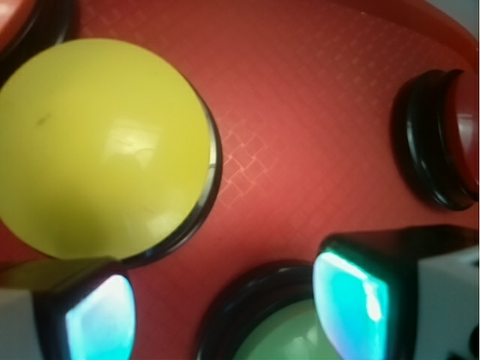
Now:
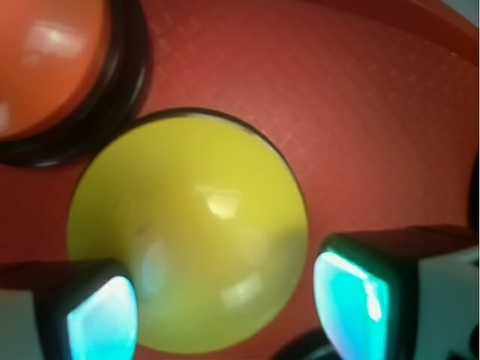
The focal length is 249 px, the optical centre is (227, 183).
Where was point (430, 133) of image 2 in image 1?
[346, 79]
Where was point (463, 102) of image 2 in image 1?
[378, 53]
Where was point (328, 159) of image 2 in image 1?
[248, 100]
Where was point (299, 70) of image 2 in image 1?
[213, 25]
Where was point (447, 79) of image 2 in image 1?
[359, 34]
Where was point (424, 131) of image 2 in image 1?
[340, 77]
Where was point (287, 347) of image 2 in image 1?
[226, 288]
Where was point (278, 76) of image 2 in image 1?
[194, 29]
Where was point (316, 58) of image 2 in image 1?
[228, 14]
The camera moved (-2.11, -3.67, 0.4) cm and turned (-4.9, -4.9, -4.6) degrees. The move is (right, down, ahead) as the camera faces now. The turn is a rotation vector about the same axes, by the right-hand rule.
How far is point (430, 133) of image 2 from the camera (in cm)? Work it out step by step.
Match in image 1: (346, 79)
Lens distortion: too large to triangulate
Depth ≈ 11.6 cm
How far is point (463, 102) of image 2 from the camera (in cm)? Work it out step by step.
Match in image 1: (378, 53)
Lens distortion: too large to triangulate
Depth ≈ 12.0 cm
